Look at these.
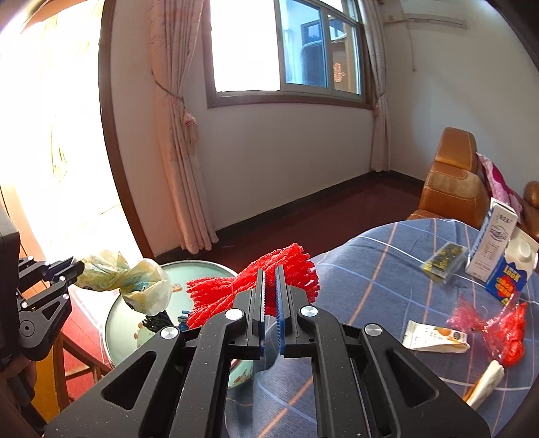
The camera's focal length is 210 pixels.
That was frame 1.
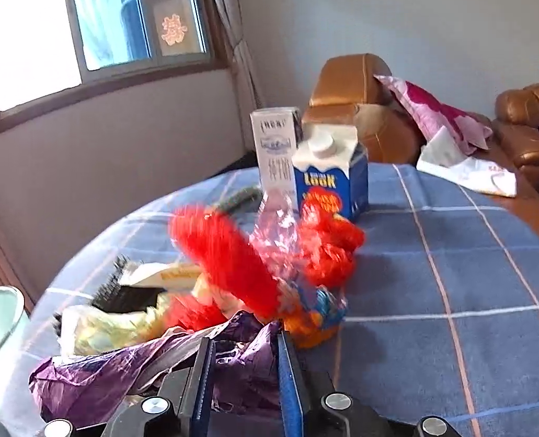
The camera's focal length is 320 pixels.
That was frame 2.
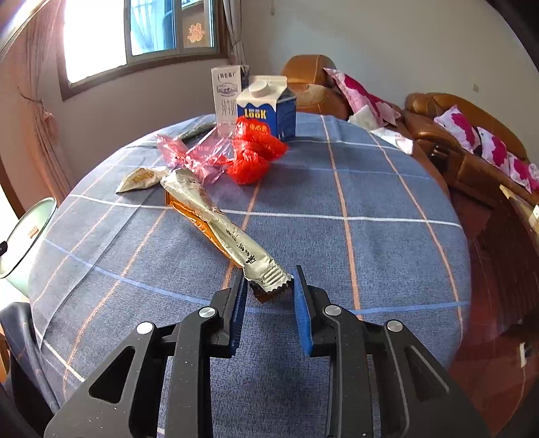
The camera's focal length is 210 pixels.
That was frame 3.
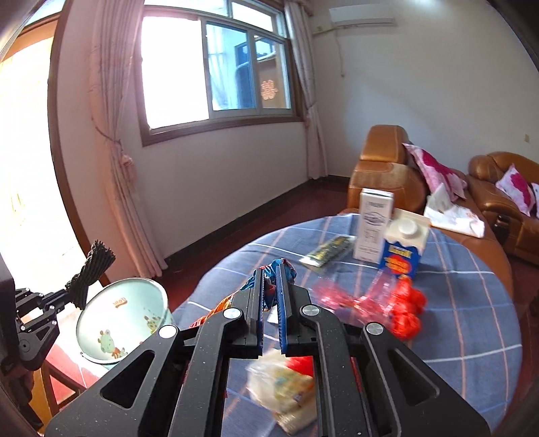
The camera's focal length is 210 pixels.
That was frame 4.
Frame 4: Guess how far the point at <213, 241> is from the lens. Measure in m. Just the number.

1.591

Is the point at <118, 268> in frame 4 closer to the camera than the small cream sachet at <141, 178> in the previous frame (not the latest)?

no

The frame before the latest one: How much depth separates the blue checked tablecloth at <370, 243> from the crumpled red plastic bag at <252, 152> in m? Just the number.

0.065

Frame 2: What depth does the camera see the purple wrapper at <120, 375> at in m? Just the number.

0.115

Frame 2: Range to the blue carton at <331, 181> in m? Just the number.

0.360

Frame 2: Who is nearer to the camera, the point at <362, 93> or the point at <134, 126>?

point at <362, 93>

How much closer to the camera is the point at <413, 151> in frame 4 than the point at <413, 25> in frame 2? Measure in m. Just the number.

0.885

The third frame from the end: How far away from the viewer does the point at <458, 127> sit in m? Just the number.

1.345

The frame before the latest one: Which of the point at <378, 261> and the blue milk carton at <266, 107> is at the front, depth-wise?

point at <378, 261>

